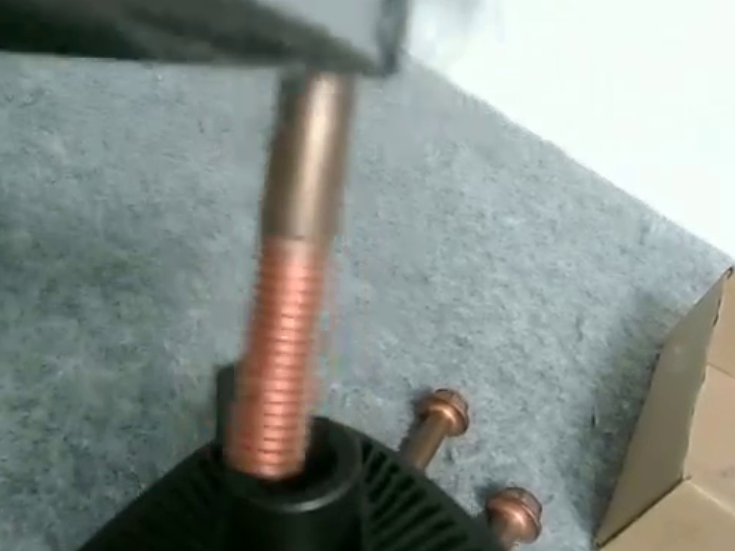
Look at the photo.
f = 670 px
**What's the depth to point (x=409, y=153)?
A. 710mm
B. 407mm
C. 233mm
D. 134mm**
B

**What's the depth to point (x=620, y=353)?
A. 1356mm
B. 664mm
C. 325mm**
C

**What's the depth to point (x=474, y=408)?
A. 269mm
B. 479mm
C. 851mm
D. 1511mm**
A

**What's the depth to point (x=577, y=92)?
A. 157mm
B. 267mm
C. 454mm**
C

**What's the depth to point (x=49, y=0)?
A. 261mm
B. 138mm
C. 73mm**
C

